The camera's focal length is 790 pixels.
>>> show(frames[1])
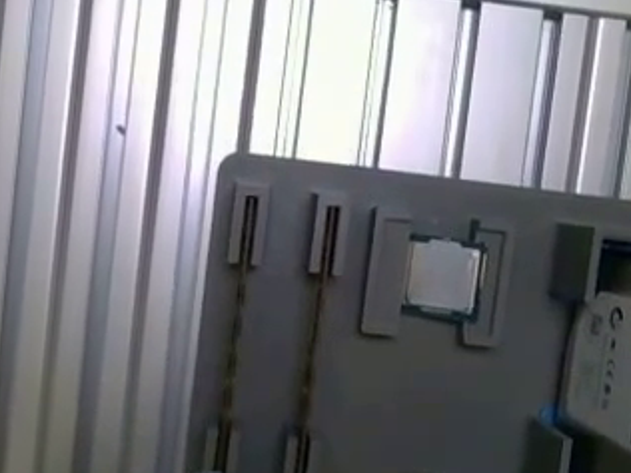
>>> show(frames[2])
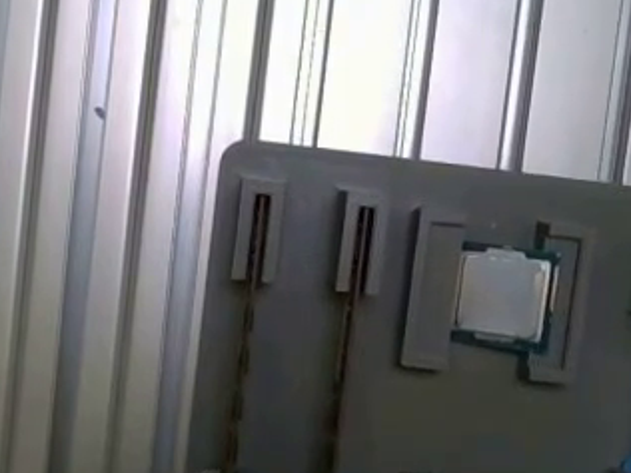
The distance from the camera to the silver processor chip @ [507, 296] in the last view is 28.7 centimeters.
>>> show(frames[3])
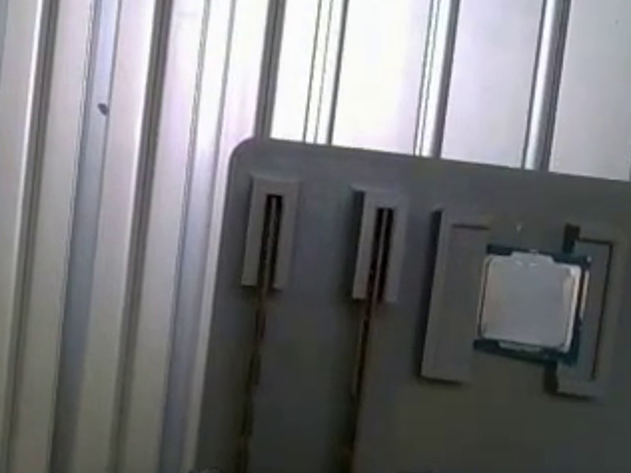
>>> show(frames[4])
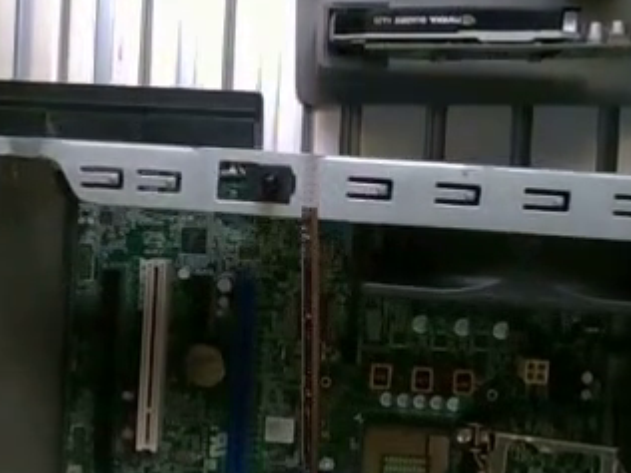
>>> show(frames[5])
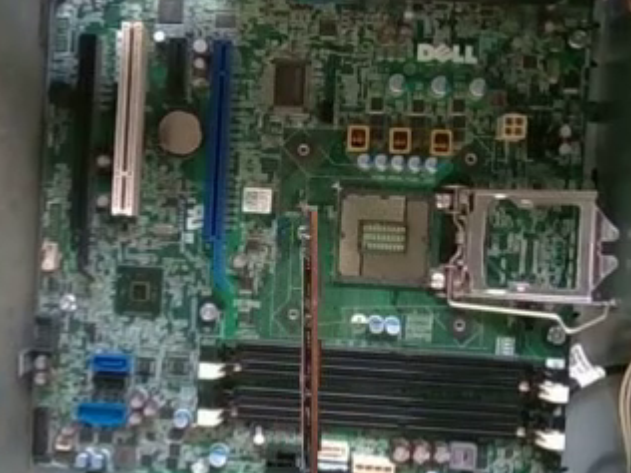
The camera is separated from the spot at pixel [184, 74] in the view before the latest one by 36.8 centimeters.
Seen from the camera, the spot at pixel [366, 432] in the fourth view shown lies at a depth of 36.0 centimeters.
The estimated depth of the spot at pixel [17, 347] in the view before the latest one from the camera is 30.3 centimeters.
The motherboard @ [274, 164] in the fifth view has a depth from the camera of 36.0 centimeters.
